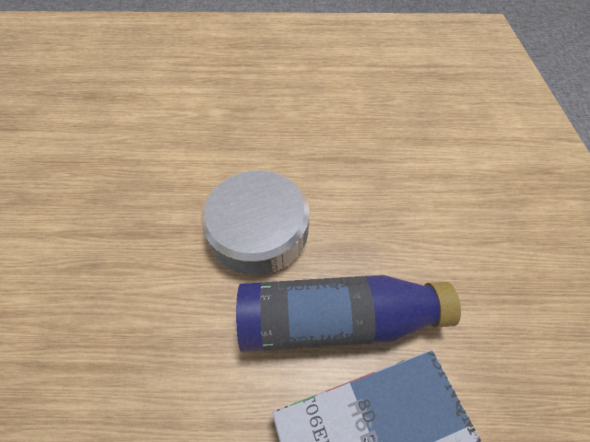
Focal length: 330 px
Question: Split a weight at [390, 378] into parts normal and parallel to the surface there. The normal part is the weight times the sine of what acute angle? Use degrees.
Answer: 90

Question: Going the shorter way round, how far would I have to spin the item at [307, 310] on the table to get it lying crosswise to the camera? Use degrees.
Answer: 4

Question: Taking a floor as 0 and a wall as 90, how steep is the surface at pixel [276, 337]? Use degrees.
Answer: 54

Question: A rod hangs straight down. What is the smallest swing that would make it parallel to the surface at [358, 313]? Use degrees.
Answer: 68

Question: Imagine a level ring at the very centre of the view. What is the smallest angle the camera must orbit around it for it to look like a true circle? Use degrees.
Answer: 32

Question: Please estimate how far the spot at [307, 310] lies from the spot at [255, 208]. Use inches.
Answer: 4

